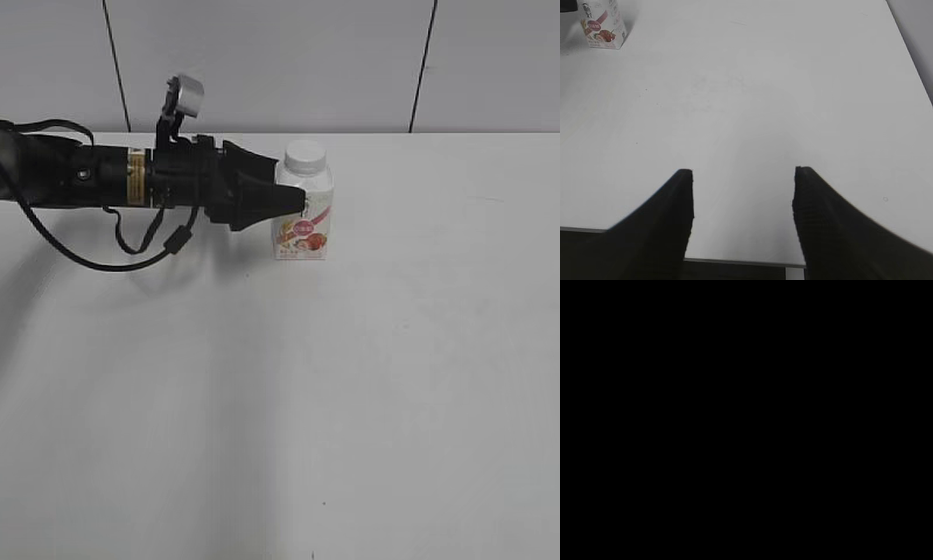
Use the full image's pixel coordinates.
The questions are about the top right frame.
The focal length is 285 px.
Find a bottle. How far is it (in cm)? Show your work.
Location: (602, 26)
Edge pixels: (581, 24), (624, 24)
Size in pixels = 624 - 581 = 43 px
True size ≈ 6.8 cm
Distance from the camera = focal length · true size / size in pixels = 285 · 6.8 / 43 = 45.1 cm
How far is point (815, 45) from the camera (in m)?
0.529
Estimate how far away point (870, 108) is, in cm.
44.6
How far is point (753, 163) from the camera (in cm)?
37.9
